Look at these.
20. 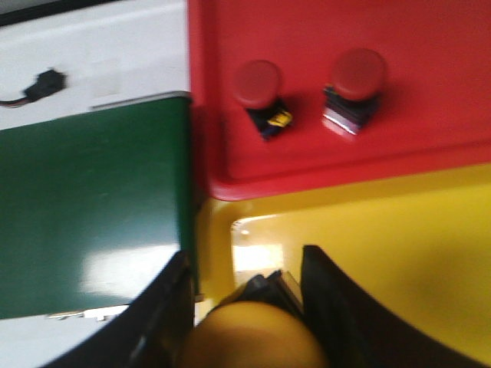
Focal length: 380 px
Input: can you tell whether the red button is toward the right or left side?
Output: right
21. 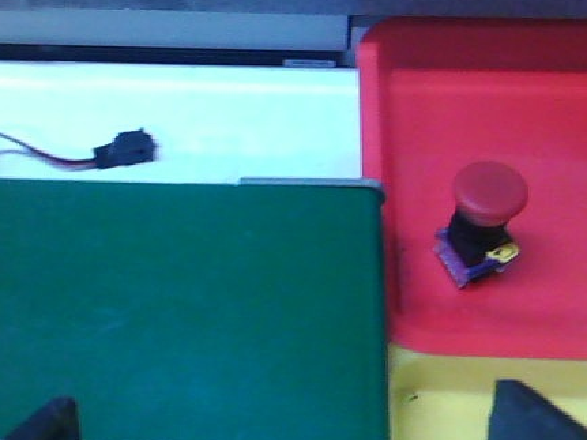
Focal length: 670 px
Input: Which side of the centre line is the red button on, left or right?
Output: right
